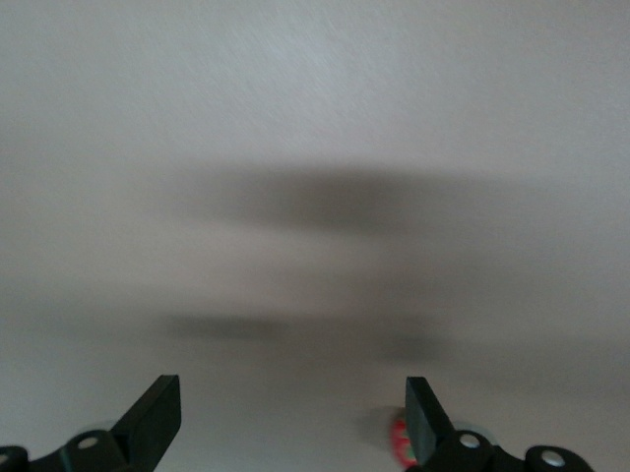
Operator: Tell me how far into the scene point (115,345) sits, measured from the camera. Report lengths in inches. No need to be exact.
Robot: 9
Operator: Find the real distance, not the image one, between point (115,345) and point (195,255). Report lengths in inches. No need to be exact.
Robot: 3
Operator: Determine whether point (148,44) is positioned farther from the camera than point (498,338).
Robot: No
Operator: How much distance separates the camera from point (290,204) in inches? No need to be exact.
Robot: 8
